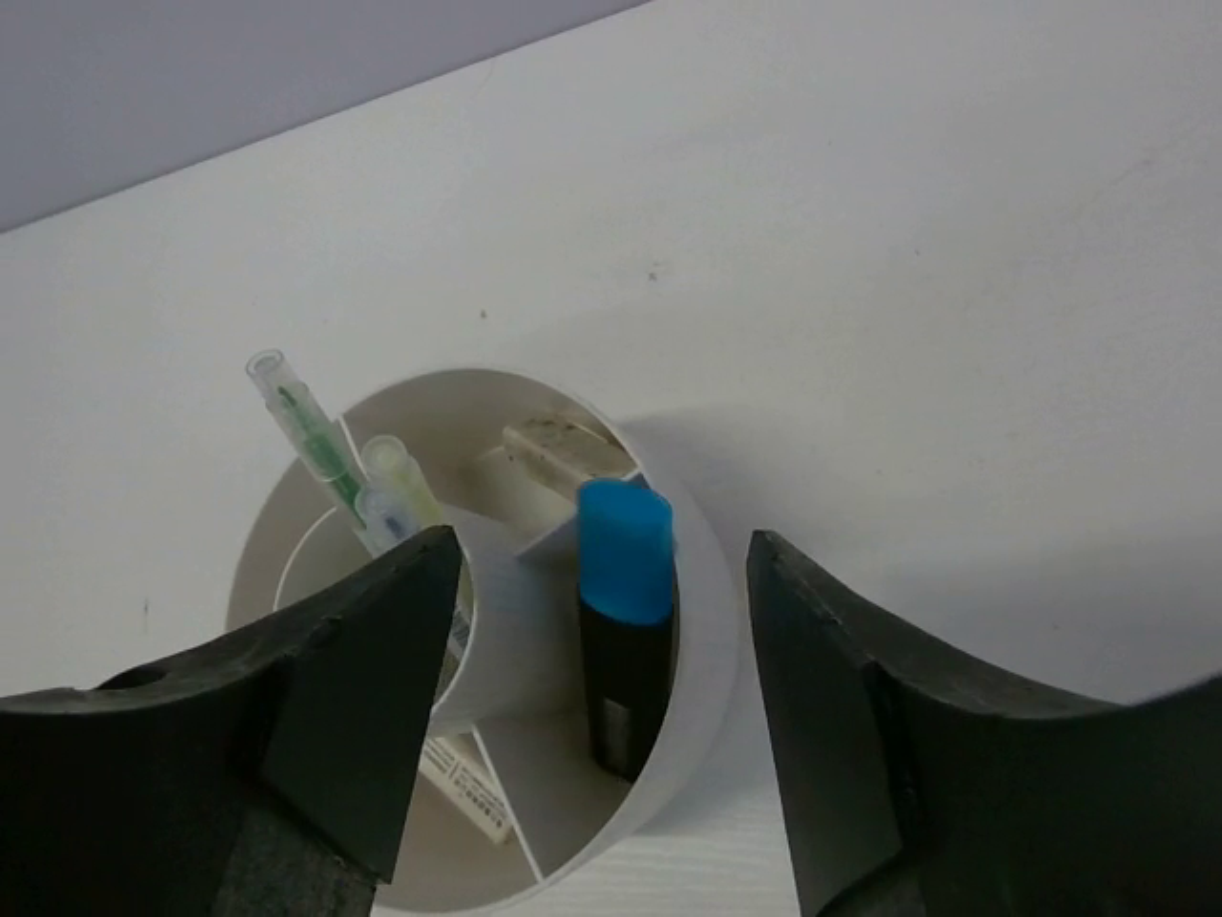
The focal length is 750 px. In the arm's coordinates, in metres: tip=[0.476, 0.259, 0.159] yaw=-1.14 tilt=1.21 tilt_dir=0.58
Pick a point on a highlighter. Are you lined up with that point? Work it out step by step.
Highlighter: at (625, 524)
Where the gripper would land if lowered vertically: (667, 578)
Offset right in the image ≈ -0.008 m
Offset up in the image ≈ 0.012 m
Image right, in the arm's axes = (cos(yaw), sin(yaw)) = (cos(-1.14), sin(-1.14)) = (0.418, -0.909)
Image up, in the arm's axes = (-sin(yaw), cos(yaw)) = (0.909, 0.418)
Move = offset right × image right + offset up × image up = -0.008 × (0.418, -0.909) + 0.012 × (0.909, 0.418) = (0.008, 0.012) m
Goal = tip + move = (0.476, 0.259) + (0.008, 0.012) = (0.484, 0.271) m
Distance to move = √(0.008² + 0.012²) = 0.014 m
Lined up (within 0.02 m)? 0.014 < 0.02, so yes
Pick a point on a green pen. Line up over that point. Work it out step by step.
Green pen: at (316, 438)
Where the gripper would land if lowered vertically: (667, 578)
Offset right in the image ≈ -0.064 m
Offset up in the image ≈ 0.027 m
Image right, in the arm's axes = (cos(yaw), sin(yaw)) = (cos(-1.14), sin(-1.14)) = (0.418, -0.909)
Image up, in the arm's axes = (-sin(yaw), cos(yaw)) = (0.909, 0.418)
Move = offset right × image right + offset up × image up = -0.064 × (0.418, -0.909) + 0.027 × (0.909, 0.418) = (-0.002, 0.069) m
Goal = tip + move = (0.476, 0.259) + (-0.002, 0.069) = (0.474, 0.328) m
Distance to move = √((-0.002)² + 0.069²) = 0.069 m
Already lined up (within 0.02 m)? 0.069 ≥ 0.02, so no
